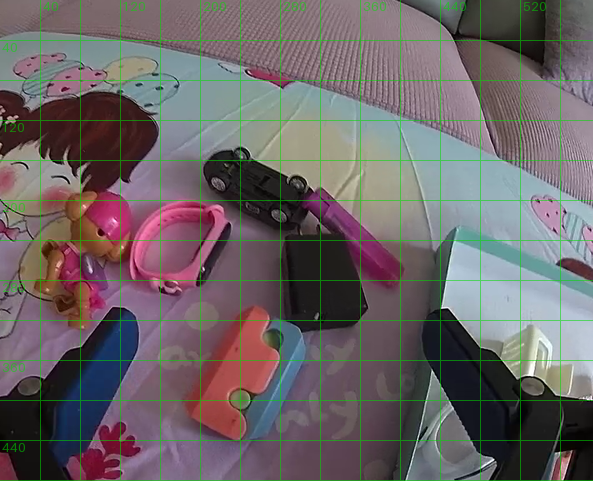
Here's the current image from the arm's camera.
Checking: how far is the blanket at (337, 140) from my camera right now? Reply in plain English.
Roughly 29.4 cm.

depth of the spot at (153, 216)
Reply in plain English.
Depth: 20.4 cm.

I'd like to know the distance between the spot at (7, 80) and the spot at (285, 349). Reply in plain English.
39.1 cm

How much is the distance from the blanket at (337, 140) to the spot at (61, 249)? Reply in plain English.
About 22.9 cm.

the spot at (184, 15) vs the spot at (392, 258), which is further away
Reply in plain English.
The spot at (184, 15) is farther.

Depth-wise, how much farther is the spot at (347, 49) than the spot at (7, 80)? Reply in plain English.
Approximately 16.2 cm.

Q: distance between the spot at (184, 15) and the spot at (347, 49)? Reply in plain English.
That's roughly 23.8 cm.

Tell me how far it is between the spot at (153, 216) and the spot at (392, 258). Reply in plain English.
15.4 cm

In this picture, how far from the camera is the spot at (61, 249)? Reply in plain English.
The depth is 17.1 cm.

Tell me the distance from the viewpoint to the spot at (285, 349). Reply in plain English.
It's roughly 17.9 cm from the lens.

